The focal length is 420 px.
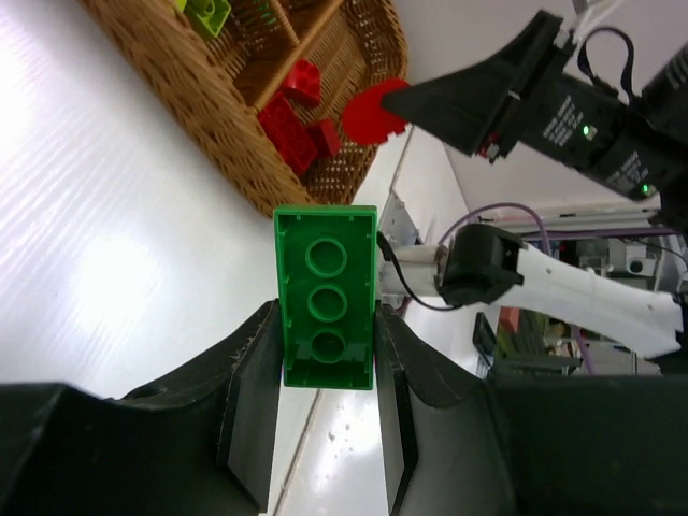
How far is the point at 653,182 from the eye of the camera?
0.293 metres

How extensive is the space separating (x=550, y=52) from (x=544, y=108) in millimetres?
35

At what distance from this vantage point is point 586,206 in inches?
29.59

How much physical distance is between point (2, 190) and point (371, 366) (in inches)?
8.48

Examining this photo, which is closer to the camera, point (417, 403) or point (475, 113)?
point (417, 403)

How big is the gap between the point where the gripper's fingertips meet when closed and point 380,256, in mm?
383

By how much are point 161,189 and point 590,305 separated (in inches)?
17.14

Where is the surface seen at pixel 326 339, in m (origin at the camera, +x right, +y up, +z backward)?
(-0.008, -0.028, -0.146)

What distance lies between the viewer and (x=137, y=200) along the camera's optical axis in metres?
0.280

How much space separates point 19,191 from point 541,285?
1.481 feet

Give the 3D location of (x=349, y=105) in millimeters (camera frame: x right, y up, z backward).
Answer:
(1, 121, -333)

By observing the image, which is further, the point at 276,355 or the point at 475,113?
the point at 475,113

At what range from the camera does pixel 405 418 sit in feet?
0.236

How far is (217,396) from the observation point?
7.2 cm

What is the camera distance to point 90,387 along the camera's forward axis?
0.254 m

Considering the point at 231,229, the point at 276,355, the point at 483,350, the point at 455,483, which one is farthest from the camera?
the point at 483,350

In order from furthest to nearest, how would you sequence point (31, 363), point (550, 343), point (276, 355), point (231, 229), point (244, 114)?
point (550, 343) > point (231, 229) > point (244, 114) > point (31, 363) > point (276, 355)

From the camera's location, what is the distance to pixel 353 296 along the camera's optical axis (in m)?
0.139

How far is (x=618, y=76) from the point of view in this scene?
0.561 meters

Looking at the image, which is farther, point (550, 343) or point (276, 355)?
point (550, 343)

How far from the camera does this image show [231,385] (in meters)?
0.080

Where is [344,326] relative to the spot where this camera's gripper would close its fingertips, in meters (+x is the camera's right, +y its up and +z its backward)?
(0.006, -0.004, 0.007)

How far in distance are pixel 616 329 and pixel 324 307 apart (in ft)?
1.450

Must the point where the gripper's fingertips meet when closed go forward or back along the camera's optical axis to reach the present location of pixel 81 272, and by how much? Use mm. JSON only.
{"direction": "forward", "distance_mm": 101}

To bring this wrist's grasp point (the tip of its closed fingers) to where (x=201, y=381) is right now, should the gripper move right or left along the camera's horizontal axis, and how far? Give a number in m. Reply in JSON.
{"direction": "left", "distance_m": 0.021}

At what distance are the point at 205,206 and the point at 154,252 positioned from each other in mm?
57

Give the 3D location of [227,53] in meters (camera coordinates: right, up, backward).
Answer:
(-0.098, 0.166, -0.338)
